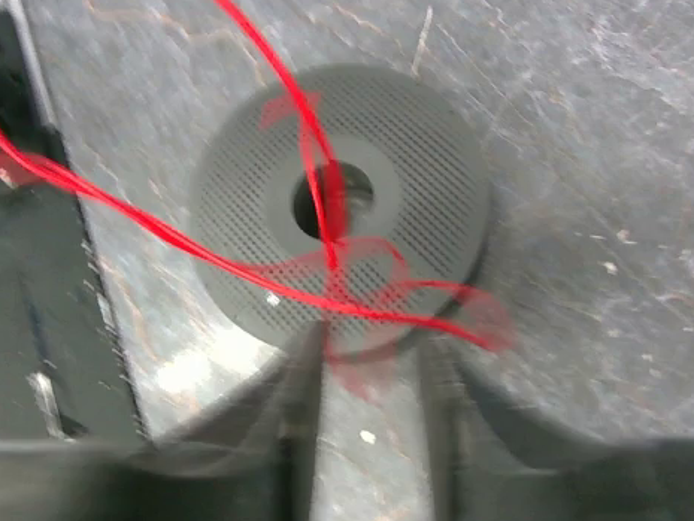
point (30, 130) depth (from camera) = 20.6 inches.
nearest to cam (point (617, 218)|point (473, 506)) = Point (473, 506).
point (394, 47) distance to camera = 18.7 inches.
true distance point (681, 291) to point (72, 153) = 19.5 inches.
